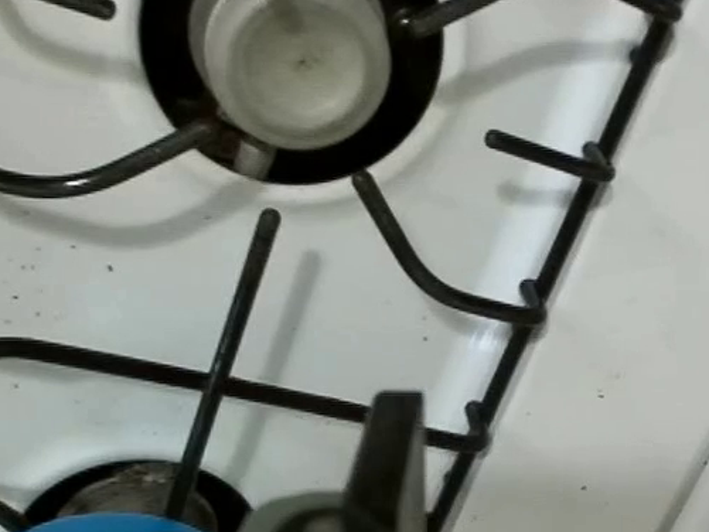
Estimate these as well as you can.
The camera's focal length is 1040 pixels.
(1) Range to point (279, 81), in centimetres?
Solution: Somewhere near 35.2 cm.
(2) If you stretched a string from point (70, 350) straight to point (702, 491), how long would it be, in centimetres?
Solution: I get 27.4 cm.
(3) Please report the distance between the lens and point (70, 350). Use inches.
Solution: It's roughly 15.9 in from the lens.
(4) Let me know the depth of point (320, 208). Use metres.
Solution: 0.393 m from the camera.
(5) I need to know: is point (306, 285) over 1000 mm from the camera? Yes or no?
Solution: no
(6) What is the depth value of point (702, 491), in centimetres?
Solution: Close to 44.9 cm.
